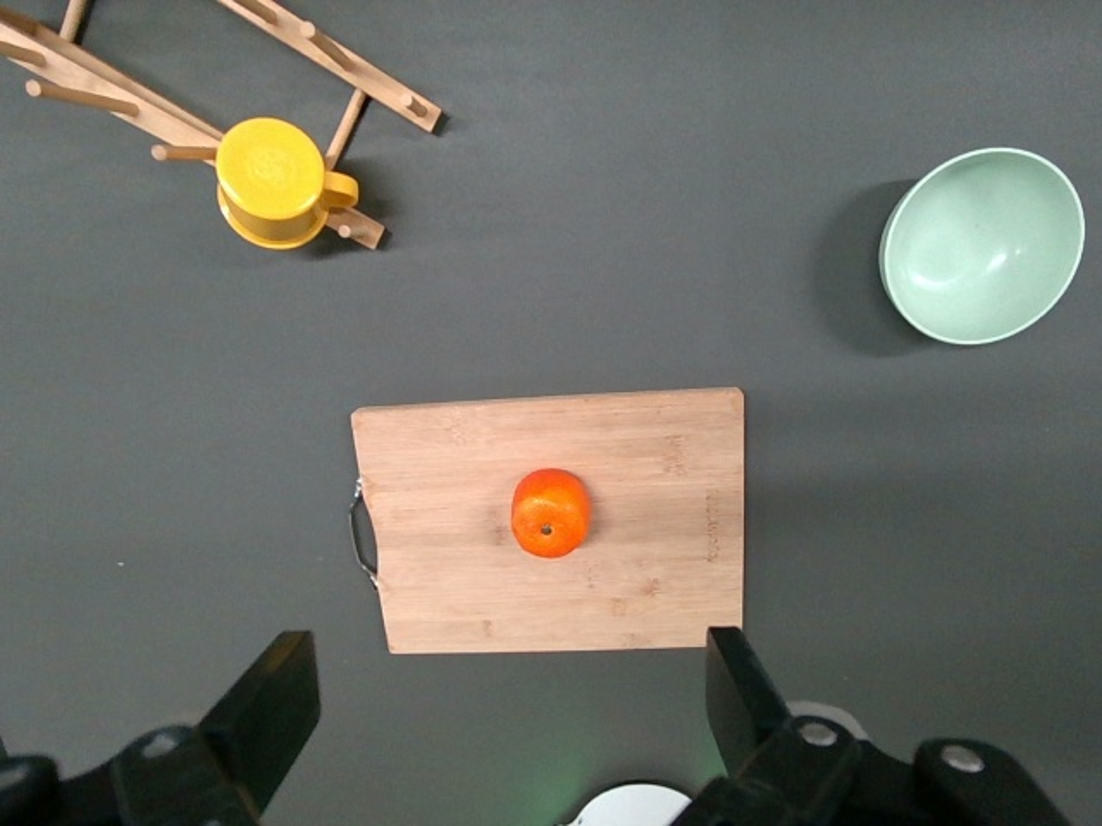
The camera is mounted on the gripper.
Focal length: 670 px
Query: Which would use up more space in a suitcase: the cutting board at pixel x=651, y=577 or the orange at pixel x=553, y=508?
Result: the cutting board
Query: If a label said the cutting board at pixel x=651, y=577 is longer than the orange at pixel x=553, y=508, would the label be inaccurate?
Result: no
